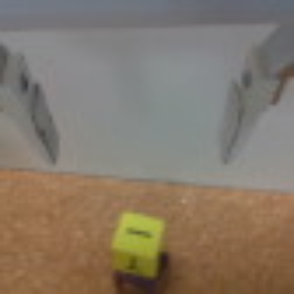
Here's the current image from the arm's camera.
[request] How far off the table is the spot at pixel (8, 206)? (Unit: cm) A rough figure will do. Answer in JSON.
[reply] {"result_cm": 0}
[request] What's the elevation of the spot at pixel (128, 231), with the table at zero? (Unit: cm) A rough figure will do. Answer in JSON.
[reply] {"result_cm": 7}
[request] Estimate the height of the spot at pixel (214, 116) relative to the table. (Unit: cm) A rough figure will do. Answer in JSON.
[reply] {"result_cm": 10}
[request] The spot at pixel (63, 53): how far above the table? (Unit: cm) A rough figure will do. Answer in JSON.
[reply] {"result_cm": 15}
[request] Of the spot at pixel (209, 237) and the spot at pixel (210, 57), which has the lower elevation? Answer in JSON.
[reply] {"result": "spot at pixel (209, 237)"}
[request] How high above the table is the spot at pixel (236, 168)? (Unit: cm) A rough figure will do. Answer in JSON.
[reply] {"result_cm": 4}
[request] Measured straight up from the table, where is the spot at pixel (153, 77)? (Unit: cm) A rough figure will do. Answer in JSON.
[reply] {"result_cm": 14}
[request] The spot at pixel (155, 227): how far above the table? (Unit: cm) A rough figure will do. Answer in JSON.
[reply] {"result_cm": 7}
